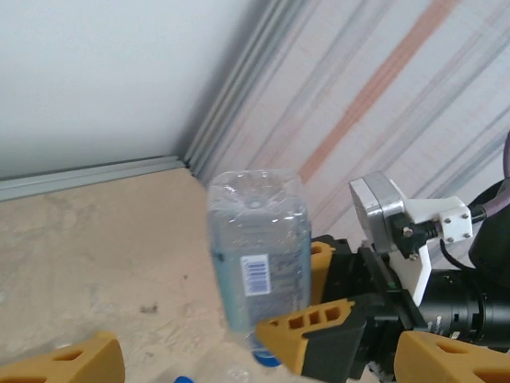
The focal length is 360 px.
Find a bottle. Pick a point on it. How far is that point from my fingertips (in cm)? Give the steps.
Where the fingertips would meet: pixel (256, 349), depth ≈ 9.4 cm
Bottle: pixel (258, 215), depth ≈ 19.2 cm
Ahead = object depth - fingertip depth = 19.2 - 9.4 = 9.8 cm
Right of the fingertips ≈ 0.2 cm
Down from the fingertips ≈ -3.6 cm
Distance = √(ahead² + right² + down²) = √(9.8² + 0.2² + (-3.6)²) = 10.4 cm
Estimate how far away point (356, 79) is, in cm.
68.5
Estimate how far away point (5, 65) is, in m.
0.505
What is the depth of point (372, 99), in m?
0.678
